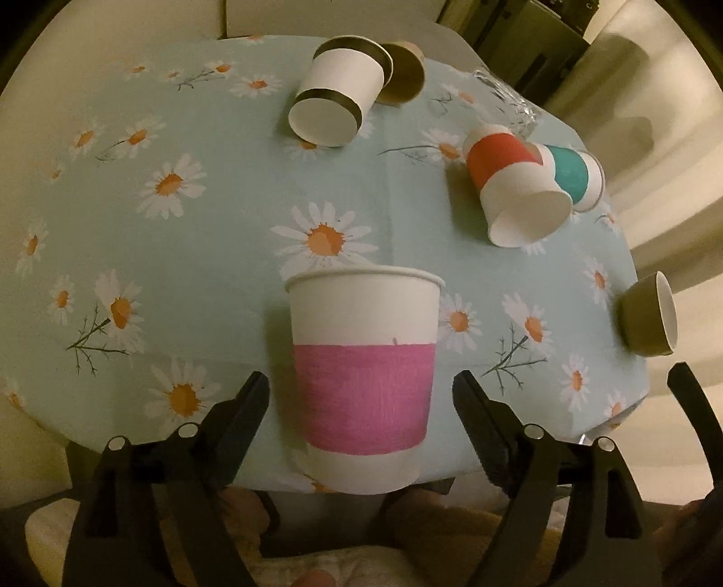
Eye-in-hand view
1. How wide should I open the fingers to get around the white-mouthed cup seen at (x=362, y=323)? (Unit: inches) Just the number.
2.3
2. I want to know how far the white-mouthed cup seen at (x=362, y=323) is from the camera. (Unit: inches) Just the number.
4.0
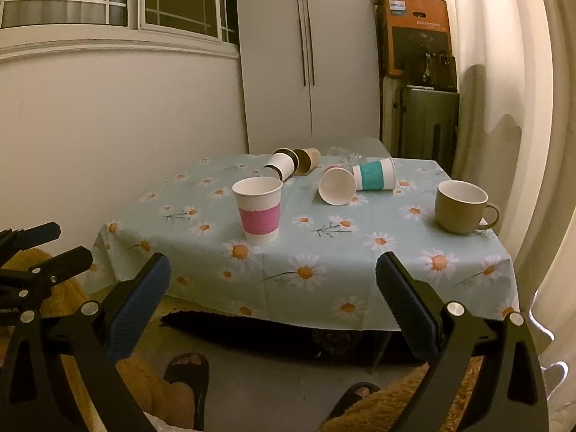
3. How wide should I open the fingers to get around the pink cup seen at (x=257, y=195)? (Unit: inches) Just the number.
2.5
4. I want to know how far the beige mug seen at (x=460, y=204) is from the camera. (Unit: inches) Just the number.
12.7
